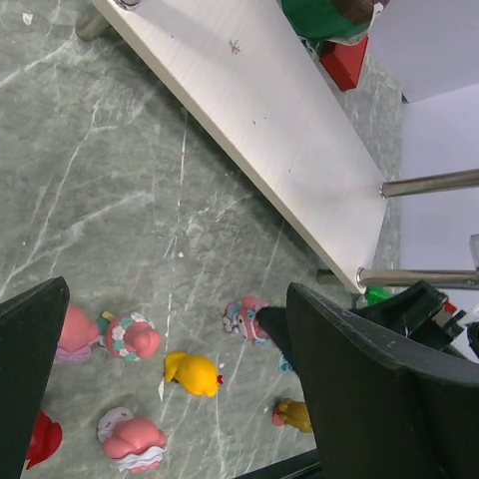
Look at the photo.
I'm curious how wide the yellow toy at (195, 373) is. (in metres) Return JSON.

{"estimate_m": 0.035}

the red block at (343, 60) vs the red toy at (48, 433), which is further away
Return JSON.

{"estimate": "red block"}

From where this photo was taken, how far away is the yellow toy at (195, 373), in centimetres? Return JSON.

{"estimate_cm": 37.1}

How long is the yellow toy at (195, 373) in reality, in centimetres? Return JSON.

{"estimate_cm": 5.9}

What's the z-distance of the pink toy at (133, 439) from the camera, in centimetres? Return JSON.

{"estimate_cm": 32.0}

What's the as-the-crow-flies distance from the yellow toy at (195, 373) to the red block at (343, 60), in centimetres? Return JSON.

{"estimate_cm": 55.0}

